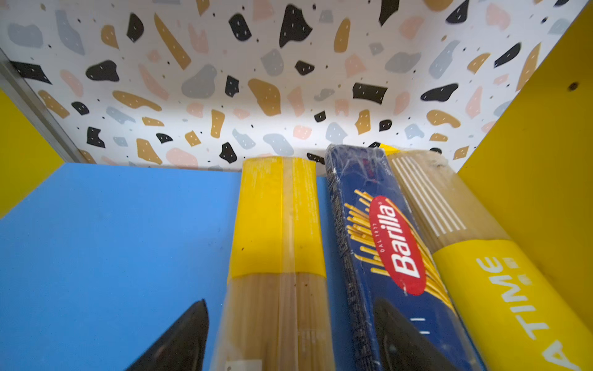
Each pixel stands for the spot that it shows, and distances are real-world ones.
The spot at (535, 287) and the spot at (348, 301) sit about 14 cm from each other.
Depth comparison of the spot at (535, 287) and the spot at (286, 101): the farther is the spot at (286, 101).
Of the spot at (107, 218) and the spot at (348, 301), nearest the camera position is the spot at (348, 301).
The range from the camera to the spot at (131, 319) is 15 cm.
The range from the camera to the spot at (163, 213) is 21 cm.
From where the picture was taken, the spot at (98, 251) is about 18 cm away.
